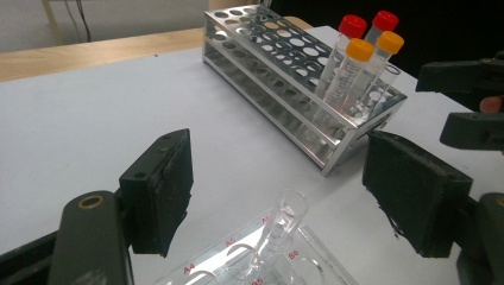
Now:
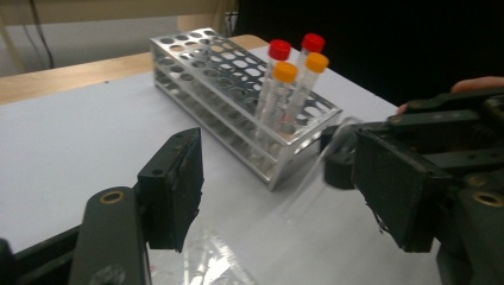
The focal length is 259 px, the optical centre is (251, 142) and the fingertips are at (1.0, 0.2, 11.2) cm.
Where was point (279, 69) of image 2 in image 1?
[356, 46]
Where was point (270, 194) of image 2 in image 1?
[324, 179]
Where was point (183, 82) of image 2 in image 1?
[235, 58]
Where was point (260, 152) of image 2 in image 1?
[318, 134]
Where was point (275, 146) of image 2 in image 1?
[336, 129]
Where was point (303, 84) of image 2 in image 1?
[375, 65]
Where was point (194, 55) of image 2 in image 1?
[248, 30]
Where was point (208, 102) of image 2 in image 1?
[263, 80]
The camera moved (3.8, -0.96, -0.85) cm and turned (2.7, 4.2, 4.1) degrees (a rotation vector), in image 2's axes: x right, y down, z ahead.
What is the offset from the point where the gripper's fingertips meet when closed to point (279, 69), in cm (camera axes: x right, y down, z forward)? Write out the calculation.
Same point in image 1: (356, 46)
Lens distortion: small
Corrected for the turn = (356, 46) rotated by (-2.7, -4.2, -4.1) degrees = (327, 56)
Disparity in x = 327 - 279 = 48 px
Pixels from centre = 327 - 251 = 76 px
Depth = (focal length × move right - pixels from centre × move ahead) / disparity = (259 × 3.8 - 76 × (-0.85)) / 48 = (984.2 - (-64.6)) / 48 = 1048.8 / 48 = 21.8 cm
Right of the camera = (x - centre x) × depth / focal length = (279 - 251) × 21.8 / 259 = 2.4 cm
Down from the camera = (y - centre y) × depth / focal length = (69 - 142) × 21.8 / 259 = -6.1 cm
From the fingertips = (right, down, depth) - fingertips = (2.4, -6.1, 21.8) - (1.0, 0.2, 11.2) = (1.4, -6.3, 10.6) cm
If I closed now, would that point be between the fingertips? no
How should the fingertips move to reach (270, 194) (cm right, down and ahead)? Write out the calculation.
Same point in image 1: (324, 179)
Lens distortion: small
Corrected for the turn = (324, 179) rotated by (-2.7, -4.2, -4.1) degrees = (307, 186)
Disparity in x = 307 - 270 = 37 px
Pixels from centre = 307 - 251 = 56 px
Depth = (focal length × move right - pixels from centre × move ahead) / disparity = (259 × 3.8 - 56 × (-0.85)) / 37 = (984.2 - (-47.6)) / 37 = 1031.8 / 37 = 27.9 cm
Right of the camera = (x - centre x) × depth / focal length = (270 - 251) × 27.9 / 259 = 2.0 cm
Down from the camera = (y - centre y) × depth / focal length = (194 - 142) × 27.9 / 259 = 5.6 cm
From the fingertips = (right, down, depth) - fingertips = (2.0, 5.6, 27.9) - (1.0, 0.2, 11.2) = (1.0, 5.4, 16.7) cm
If I closed now, would that point be between the fingertips? no
